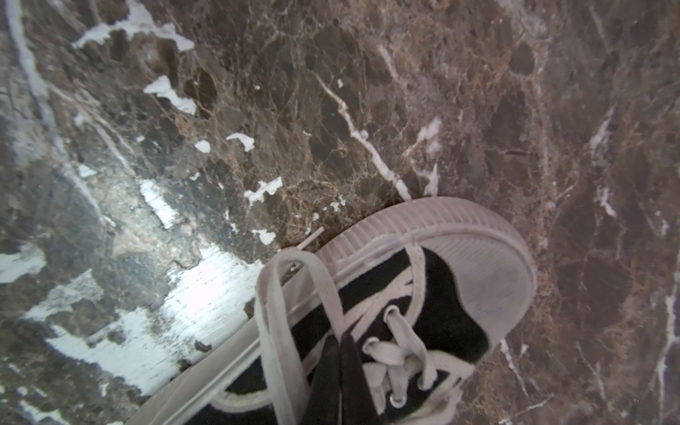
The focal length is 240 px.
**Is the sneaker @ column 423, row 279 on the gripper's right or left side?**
right

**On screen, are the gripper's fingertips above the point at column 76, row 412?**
yes

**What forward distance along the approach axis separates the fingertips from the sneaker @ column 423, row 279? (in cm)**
2.5

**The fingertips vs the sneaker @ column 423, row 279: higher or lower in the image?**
lower

